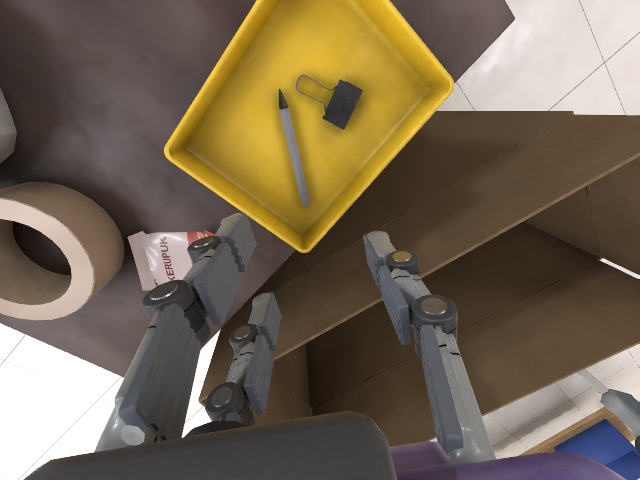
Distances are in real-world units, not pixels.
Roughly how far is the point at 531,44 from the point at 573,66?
17.7 centimetres

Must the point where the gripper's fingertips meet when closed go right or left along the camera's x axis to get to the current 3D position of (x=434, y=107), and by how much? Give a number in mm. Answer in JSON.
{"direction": "right", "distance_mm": 89}

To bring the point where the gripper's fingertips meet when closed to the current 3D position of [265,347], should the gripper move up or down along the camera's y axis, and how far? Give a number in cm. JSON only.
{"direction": "down", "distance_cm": 3.5}

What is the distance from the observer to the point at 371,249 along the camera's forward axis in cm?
14.7

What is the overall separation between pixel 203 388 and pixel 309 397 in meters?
0.287

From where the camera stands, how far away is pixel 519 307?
1.529ft

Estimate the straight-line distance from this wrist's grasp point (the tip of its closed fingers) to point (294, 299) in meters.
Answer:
0.231

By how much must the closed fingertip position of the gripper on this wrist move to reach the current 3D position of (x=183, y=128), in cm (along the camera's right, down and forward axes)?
(-9.7, -10.1, 5.4)

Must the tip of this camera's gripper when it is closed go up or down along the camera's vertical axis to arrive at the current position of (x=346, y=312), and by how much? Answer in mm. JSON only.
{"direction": "down", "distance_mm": 55}

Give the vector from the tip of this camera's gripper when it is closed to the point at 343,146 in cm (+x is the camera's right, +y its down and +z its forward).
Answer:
(2.3, -10.4, 10.4)

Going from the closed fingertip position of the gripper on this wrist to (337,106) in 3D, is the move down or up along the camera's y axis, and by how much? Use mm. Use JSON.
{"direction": "up", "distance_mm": 127}

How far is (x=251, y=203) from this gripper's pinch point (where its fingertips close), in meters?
0.129

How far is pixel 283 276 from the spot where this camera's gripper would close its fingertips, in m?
0.300

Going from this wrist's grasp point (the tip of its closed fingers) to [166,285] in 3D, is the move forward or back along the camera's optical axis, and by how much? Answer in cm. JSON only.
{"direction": "back", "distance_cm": 5.7}

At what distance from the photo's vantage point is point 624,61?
95.0 cm

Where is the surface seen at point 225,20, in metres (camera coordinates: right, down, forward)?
(-0.071, -0.165, 0.215)

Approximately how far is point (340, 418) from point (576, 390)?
7.791ft

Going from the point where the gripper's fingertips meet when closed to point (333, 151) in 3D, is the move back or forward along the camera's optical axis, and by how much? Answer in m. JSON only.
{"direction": "forward", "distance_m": 0.105}

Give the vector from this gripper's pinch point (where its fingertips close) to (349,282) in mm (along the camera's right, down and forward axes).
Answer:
(37, 30, 182)

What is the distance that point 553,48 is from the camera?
0.914m
